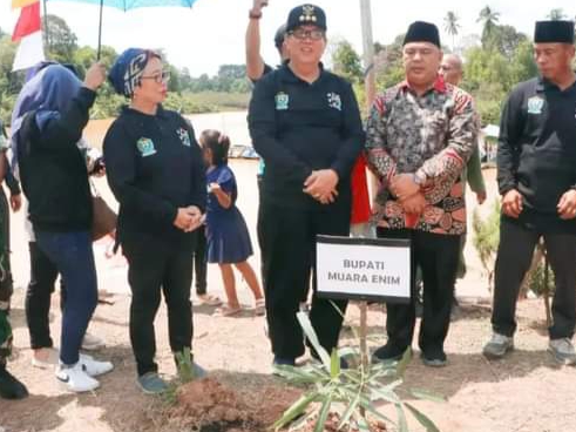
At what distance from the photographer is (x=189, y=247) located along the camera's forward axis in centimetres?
393

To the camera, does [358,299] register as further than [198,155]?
No

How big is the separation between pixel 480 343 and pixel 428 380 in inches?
35.1

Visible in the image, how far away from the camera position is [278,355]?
4.21m

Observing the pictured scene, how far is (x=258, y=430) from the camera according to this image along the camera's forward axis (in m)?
3.29

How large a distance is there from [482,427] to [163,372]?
198 centimetres

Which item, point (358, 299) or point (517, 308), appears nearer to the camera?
point (358, 299)

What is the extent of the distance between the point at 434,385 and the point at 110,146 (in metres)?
2.26

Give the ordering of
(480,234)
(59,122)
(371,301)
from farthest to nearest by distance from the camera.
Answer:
(480,234), (59,122), (371,301)

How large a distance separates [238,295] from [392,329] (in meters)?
2.83

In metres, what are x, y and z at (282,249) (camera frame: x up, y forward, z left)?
(-0.19, 4.03, 0.03)

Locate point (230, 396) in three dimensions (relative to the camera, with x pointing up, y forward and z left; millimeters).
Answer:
(-902, 3527, 288)

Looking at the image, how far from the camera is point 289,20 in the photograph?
3.84 meters

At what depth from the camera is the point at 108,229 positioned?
4.19 metres

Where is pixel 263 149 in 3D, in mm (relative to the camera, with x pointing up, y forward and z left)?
(365, 3858, 135)

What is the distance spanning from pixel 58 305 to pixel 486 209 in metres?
11.0

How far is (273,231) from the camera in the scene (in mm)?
4023

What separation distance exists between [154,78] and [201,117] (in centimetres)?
3775

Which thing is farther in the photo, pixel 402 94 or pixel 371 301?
pixel 402 94

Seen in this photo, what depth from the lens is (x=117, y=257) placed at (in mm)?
9587

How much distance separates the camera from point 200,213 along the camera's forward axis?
3.78m

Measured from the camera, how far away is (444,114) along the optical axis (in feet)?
13.4

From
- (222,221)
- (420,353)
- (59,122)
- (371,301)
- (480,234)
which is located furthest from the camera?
(480,234)
